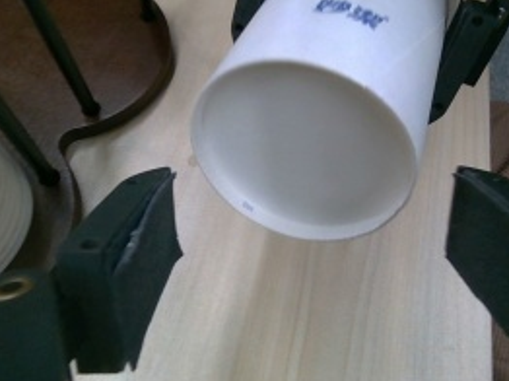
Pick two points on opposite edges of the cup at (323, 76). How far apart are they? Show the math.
True size ≈ 4.7 cm
Edge pixels: (227, 56), (431, 99)
Size in pixels = sqrt((431 - 227)^2 + (99 - 56)^2) = 208 px
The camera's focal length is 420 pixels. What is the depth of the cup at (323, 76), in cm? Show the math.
Depth = focal length * true size / size in pixels = 420 * 4.7 / 208 = 9.5 cm
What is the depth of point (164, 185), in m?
0.093
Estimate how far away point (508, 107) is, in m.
0.321
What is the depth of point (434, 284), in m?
0.191
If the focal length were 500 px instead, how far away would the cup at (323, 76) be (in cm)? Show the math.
Depth = focal length * true size / size in pixels = 500 * 4.7 / 208 = 11.3 cm
